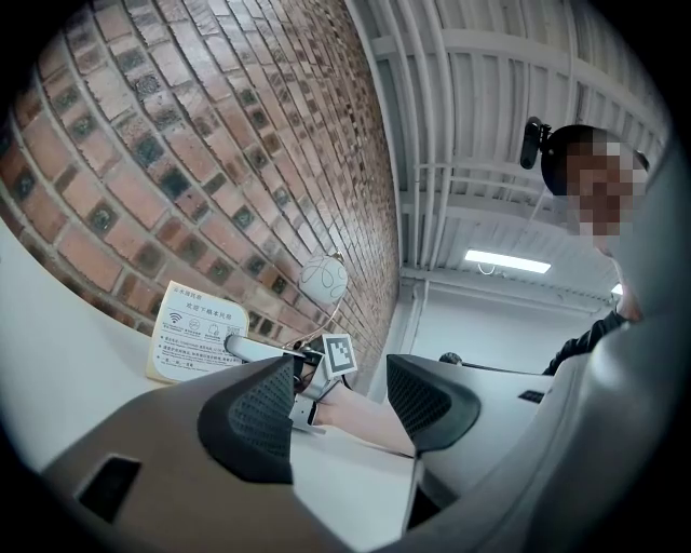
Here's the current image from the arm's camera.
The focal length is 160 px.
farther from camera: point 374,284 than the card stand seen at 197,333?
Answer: yes
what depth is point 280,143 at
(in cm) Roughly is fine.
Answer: 34 centimetres.
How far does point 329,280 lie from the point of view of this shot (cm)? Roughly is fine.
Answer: Roughly 39 centimetres.
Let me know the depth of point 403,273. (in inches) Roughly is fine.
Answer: 105 inches from the camera.
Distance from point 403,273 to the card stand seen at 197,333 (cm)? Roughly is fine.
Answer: roughly 280 centimetres
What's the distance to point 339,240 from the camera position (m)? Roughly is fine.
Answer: Around 0.70 metres.
